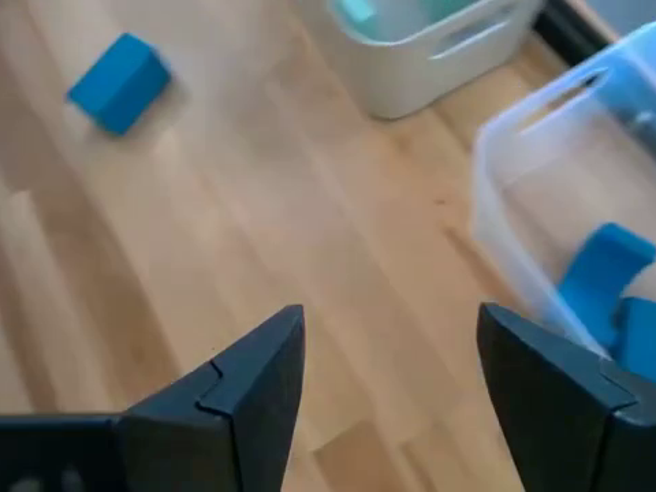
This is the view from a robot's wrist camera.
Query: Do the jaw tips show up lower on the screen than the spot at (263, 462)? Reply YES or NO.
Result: NO
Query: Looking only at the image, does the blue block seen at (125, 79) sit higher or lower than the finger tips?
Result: higher
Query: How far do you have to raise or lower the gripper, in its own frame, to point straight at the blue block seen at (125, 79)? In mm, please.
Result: up by 57
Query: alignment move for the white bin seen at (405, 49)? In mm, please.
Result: right by 16 / up by 71
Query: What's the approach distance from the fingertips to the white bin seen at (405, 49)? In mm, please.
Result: 157
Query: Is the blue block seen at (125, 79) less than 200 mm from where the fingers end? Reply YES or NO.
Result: NO
